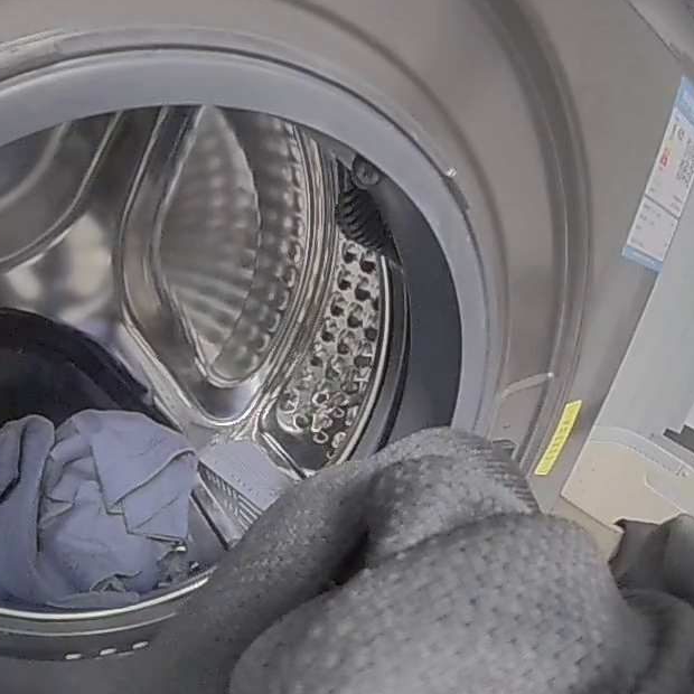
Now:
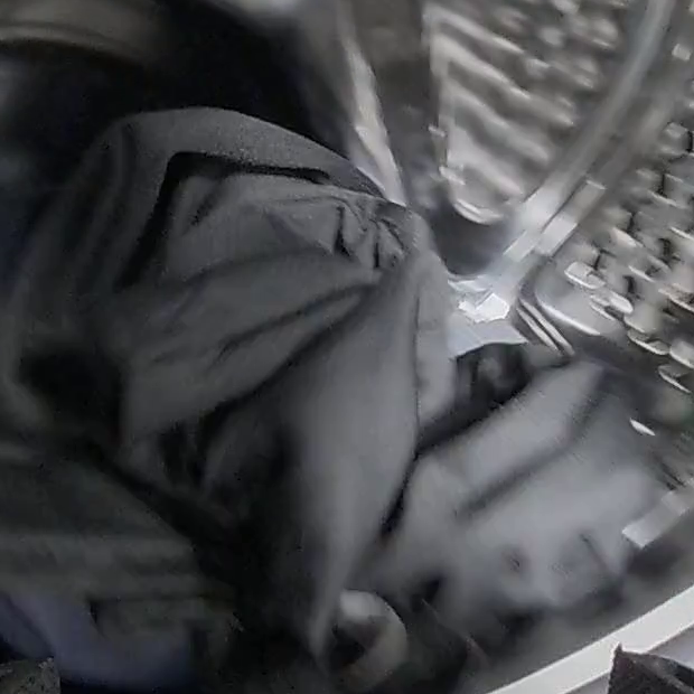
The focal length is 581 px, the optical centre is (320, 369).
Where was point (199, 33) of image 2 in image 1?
[54, 329]
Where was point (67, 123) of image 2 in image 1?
out of view
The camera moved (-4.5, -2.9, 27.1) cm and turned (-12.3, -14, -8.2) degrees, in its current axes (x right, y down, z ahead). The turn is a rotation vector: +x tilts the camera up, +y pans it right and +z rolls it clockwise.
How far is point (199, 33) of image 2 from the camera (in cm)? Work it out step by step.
Same point in image 1: (54, 329)
Lens distortion: too large to triangulate
Depth ≈ 19.4 cm
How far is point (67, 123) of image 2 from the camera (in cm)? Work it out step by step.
Same point in image 1: out of view, so can't triangulate
Depth ≈ 21.4 cm
